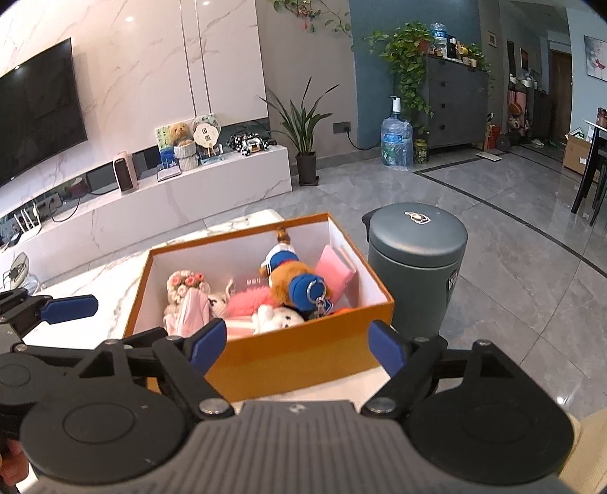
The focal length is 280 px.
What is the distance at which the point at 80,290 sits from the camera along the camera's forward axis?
1.704ft

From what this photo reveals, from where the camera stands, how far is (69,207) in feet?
4.514

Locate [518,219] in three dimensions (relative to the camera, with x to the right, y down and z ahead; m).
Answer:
(1.343, -0.222, 1.361)

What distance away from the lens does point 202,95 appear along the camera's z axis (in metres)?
1.522

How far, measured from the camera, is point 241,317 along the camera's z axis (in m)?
0.341

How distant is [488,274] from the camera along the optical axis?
102.3 centimetres

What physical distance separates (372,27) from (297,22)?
2.204 ft

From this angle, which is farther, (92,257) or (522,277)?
(92,257)

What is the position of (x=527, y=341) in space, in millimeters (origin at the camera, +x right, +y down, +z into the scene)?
(786, 295, 717)

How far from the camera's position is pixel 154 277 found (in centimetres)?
38.4

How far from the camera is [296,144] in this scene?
181.9 centimetres

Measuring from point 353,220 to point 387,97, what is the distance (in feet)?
4.692

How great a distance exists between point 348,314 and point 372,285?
0.225ft

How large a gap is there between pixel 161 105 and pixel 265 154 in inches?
29.57

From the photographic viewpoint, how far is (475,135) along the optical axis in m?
2.430

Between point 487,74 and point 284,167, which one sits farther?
point 487,74

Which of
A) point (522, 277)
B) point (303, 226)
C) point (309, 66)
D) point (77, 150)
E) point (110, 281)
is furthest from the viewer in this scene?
point (309, 66)

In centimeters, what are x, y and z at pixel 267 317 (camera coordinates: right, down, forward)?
(-3.8, 7.1, 32.6)

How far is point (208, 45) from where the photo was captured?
1.355m

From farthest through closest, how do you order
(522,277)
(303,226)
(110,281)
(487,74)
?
(487,74), (522,277), (110,281), (303,226)

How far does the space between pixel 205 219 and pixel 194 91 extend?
2.723 feet

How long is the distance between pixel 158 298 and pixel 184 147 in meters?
1.388

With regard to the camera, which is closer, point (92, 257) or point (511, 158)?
point (92, 257)
